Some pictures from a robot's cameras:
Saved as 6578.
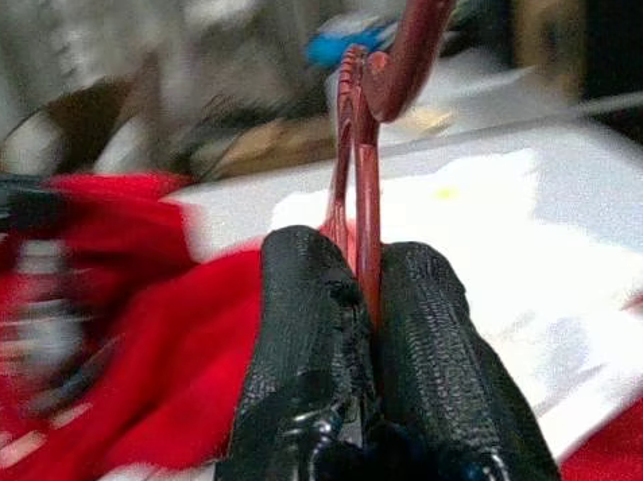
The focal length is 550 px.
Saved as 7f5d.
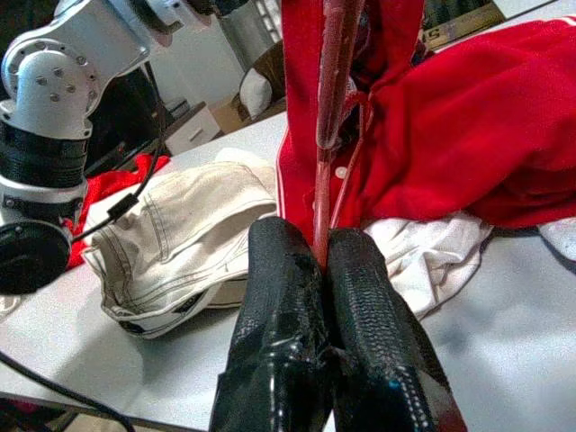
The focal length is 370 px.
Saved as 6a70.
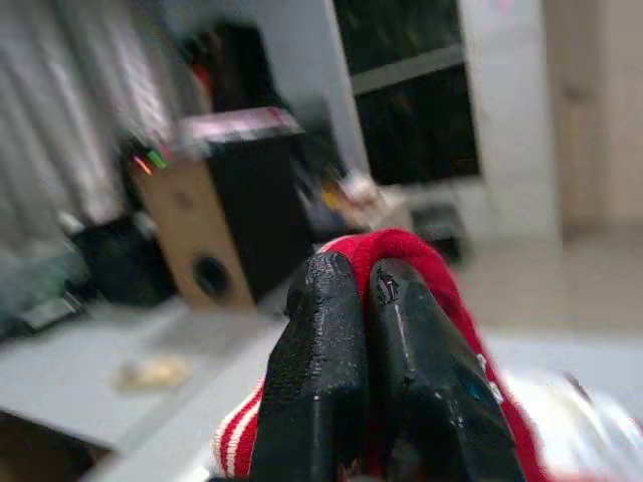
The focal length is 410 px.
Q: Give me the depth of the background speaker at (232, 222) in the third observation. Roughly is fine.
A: 78 centimetres
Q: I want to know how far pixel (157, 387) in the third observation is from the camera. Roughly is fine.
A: 65 centimetres
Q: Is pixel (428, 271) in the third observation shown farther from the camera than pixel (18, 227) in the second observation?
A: no
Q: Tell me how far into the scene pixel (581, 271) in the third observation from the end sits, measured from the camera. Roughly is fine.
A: 32 centimetres
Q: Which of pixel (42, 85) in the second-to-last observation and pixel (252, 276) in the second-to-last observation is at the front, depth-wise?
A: pixel (252, 276) in the second-to-last observation
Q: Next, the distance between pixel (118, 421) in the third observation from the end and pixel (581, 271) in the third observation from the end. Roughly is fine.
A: 27 centimetres
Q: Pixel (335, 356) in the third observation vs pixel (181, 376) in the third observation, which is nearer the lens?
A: pixel (335, 356) in the third observation
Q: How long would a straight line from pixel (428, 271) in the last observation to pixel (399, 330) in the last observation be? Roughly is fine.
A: 5 centimetres
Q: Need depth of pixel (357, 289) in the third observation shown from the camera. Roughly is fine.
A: 8 centimetres
